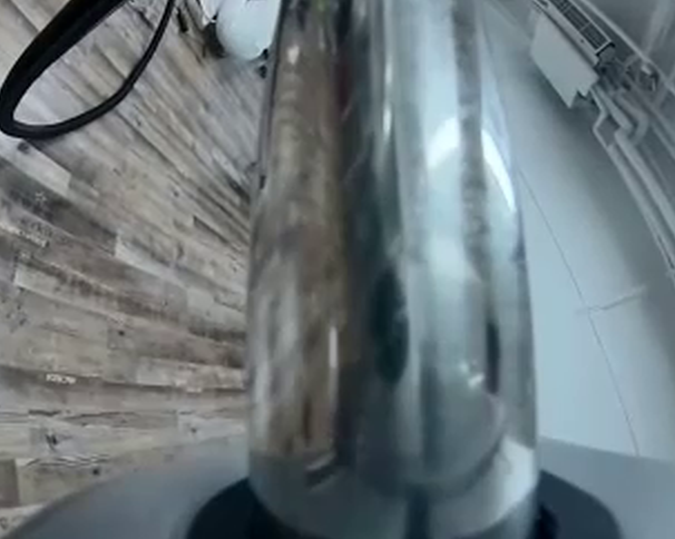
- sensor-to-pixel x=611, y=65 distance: 201 cm
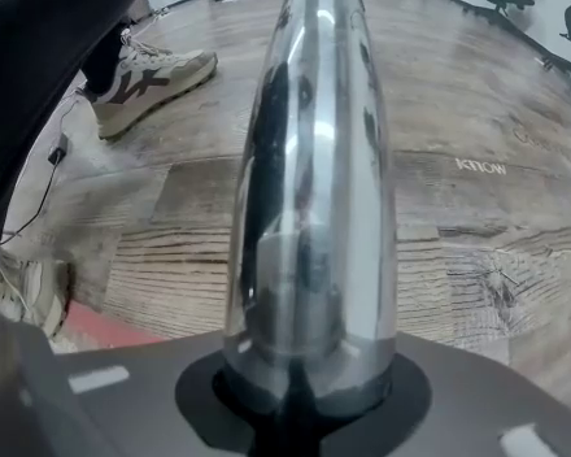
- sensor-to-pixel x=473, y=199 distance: 20 cm
